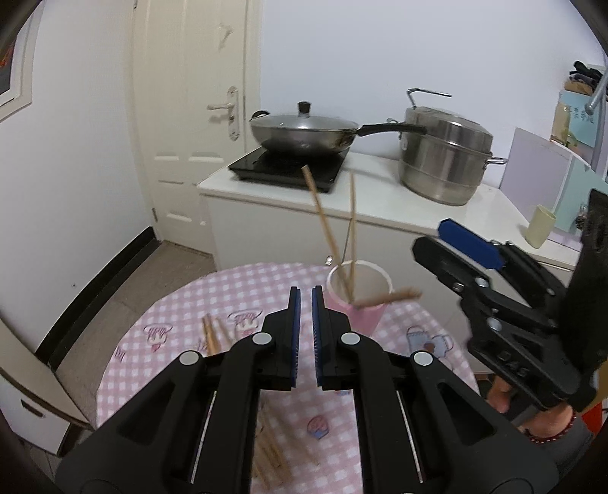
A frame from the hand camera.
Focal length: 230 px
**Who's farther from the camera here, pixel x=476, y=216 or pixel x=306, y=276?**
pixel x=476, y=216

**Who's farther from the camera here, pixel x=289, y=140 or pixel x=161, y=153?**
pixel x=161, y=153

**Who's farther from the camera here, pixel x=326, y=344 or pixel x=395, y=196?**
pixel x=395, y=196

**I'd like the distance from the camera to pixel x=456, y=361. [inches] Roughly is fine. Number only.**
11

